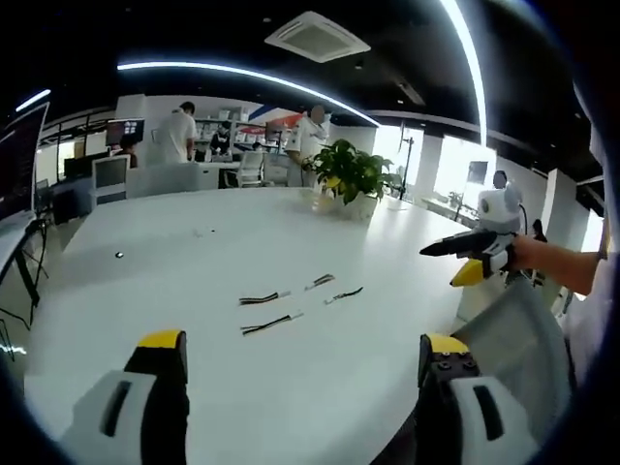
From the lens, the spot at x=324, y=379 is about 7.9 inches away.
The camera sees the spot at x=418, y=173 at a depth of 184.6 inches.
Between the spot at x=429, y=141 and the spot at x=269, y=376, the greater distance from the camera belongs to the spot at x=429, y=141.
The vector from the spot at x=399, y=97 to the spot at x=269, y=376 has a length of 217.8 inches.
